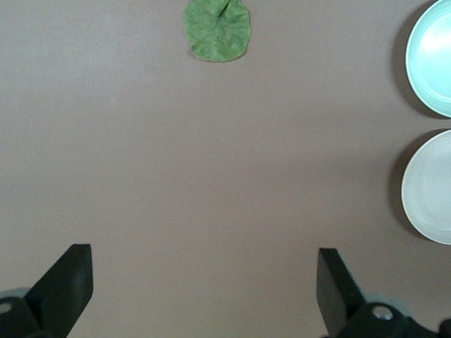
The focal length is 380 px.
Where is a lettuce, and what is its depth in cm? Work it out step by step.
Pixel: (218, 28)
Edge pixels: (183, 12), (248, 12)
Size in pixels = 248 - 183 = 65 px
True size ≈ 10.2 cm
Depth = focal length * true size / size in pixels = 380 * 10.2 / 65 = 59.6 cm
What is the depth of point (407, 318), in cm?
10.4
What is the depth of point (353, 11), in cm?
60.6
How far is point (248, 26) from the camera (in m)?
0.603
